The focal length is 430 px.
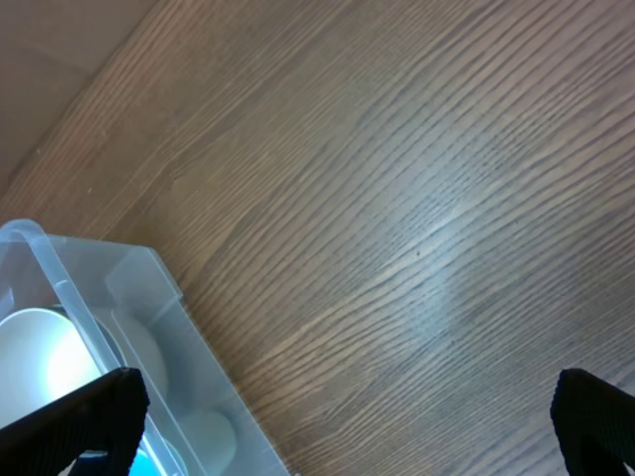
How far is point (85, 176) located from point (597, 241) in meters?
0.52

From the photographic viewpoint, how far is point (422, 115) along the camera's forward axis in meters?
0.36

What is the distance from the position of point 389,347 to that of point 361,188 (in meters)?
0.14

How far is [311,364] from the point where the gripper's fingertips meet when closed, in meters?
0.31

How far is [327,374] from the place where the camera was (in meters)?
0.39

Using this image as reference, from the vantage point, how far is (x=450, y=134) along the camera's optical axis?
35.0 cm

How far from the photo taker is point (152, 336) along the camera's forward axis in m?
0.43

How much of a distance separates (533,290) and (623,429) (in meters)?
0.28

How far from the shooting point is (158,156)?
46.8 cm

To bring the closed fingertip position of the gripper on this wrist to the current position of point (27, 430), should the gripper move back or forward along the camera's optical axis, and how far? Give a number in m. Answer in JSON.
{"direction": "back", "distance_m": 0.027}

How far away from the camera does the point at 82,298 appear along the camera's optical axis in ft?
1.07

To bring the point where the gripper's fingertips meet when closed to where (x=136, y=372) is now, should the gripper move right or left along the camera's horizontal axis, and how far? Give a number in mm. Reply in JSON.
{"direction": "left", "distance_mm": 45}

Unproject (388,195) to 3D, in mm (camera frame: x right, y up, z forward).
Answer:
(62, 37, 370)

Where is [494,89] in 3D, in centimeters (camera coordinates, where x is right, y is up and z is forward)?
(14.3, 12.0, 33.7)

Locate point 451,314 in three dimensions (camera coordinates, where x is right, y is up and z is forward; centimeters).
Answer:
(11.1, -6.3, 34.7)

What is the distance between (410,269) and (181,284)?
0.781ft

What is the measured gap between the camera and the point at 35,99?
493 mm

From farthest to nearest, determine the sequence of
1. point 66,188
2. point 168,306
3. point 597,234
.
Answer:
point 66,188, point 168,306, point 597,234

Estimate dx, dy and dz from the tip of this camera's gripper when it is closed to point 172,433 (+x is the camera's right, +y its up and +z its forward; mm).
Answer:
(-110, -108, 223)

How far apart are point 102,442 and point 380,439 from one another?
0.33m

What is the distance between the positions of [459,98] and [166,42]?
1.046 feet

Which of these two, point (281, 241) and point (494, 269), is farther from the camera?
point (281, 241)

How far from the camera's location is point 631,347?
11.67 inches

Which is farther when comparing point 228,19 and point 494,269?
point 228,19

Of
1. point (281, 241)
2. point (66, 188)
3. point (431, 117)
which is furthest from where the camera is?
point (66, 188)

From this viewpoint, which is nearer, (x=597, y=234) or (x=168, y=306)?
(x=597, y=234)

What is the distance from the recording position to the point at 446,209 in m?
0.35
